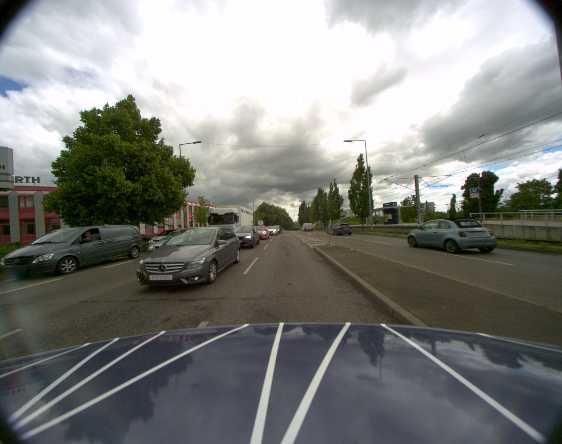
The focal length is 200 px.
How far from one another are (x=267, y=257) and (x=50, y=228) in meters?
33.3

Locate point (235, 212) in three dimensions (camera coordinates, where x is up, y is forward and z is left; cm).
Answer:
(111, 1848, 434)

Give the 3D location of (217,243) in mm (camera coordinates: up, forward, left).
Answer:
(-608, 6219, 2029)

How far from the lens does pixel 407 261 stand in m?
7.89

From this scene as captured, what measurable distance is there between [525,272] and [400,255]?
3.86 metres

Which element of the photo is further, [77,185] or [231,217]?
[231,217]

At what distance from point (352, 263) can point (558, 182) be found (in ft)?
149

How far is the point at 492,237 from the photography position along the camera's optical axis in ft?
23.7

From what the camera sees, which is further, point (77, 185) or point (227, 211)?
point (227, 211)

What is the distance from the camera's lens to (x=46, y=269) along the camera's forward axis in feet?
22.1

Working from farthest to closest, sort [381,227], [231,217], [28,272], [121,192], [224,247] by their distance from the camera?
[381,227] > [231,217] > [121,192] > [28,272] > [224,247]

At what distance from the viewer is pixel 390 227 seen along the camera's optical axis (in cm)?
2921

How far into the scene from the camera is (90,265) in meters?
8.23

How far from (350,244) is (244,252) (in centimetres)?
732

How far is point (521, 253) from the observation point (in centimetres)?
721

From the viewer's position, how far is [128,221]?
1711 cm

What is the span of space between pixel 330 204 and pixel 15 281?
118 ft

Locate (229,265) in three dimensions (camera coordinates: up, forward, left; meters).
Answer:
(-1.50, 7.09, 1.90)

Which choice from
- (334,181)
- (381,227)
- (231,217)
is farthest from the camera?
(334,181)

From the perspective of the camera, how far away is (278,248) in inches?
517

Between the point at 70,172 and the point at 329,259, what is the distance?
58.3 feet

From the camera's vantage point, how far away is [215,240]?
6074 mm

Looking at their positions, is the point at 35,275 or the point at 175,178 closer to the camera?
the point at 35,275
